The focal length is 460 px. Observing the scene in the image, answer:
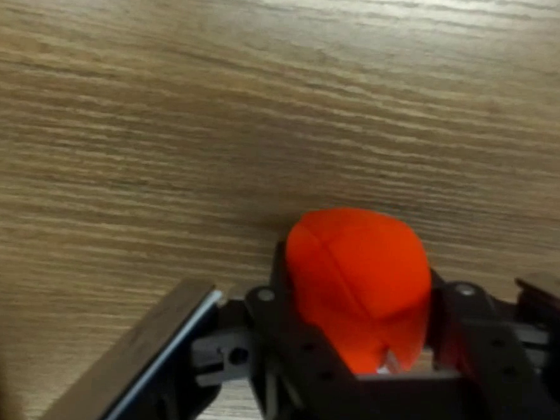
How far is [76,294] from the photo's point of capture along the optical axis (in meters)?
0.167

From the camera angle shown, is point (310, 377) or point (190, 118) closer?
point (310, 377)

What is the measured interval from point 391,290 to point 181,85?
0.301 ft

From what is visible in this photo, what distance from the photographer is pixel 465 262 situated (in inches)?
6.77

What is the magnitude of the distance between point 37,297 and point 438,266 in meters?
0.146

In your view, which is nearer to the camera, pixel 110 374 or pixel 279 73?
pixel 110 374

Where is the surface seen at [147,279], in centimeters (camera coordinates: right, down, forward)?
(-4.8, 2.5, 16.7)

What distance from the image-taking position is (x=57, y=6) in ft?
0.473

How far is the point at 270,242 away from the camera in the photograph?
166 millimetres

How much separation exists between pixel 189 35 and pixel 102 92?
3.4 centimetres

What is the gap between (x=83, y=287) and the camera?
0.166 meters

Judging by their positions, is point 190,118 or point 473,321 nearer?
point 473,321

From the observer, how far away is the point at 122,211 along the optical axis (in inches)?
6.32

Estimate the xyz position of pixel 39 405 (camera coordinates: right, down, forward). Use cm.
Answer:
(-9.2, 7.5, 17.6)

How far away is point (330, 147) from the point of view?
0.522ft

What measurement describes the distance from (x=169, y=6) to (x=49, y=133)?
57mm

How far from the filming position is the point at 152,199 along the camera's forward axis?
0.525 ft
